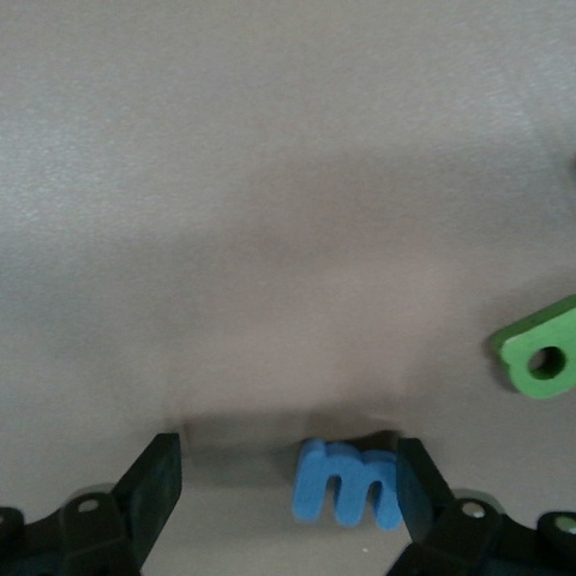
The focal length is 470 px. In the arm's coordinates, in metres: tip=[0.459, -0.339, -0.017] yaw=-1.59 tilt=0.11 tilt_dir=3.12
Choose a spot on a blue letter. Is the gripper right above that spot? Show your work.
Blue letter: at (346, 483)
Spot straight below the gripper: (288, 469)
Gap right in the image: about 0.020 m
Gap up in the image: about 0.006 m (measured parallel to the ground, though from here the point appears below the landing spot)
Image right, in the arm's axes = (cos(yaw), sin(yaw)) = (cos(-1.59), sin(-1.59)) = (-0.019, -1.000)
Image up, in the arm's axes = (-sin(yaw), cos(yaw)) = (1.000, -0.019)
Move = gap right * image right + gap up * image up = 0.020 * (-0.019, -1.000) + 0.006 * (1.000, -0.019) = (0.006, -0.020) m
Goal = tip + move = (0.459, -0.339) + (0.006, -0.020) = (0.465, -0.359) m
Distance to move = sqrt(0.006^2 + (-0.020)^2) = 0.021 m
Lined up (within 0.02 m)? 0.021 >= 0.02, so no
